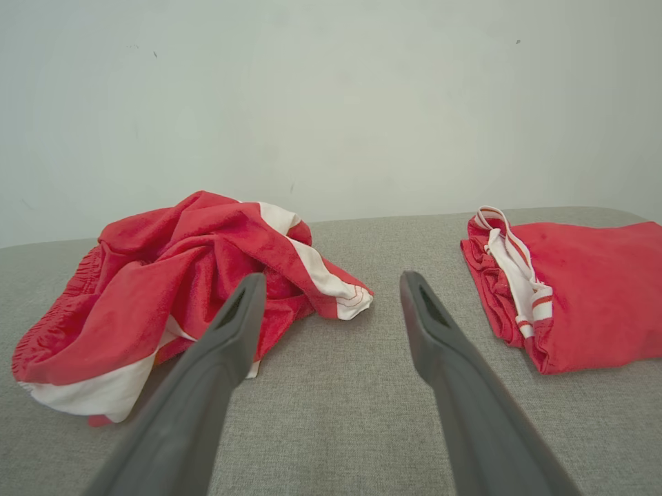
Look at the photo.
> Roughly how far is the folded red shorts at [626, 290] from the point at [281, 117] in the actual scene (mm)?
533 mm.
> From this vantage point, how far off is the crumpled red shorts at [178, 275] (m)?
0.221 m.
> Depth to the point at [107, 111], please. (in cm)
62.3 cm.
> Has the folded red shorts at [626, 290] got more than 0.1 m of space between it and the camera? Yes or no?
Yes.
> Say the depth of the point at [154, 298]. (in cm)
21.1 cm.
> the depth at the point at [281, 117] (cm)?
59.3 cm.
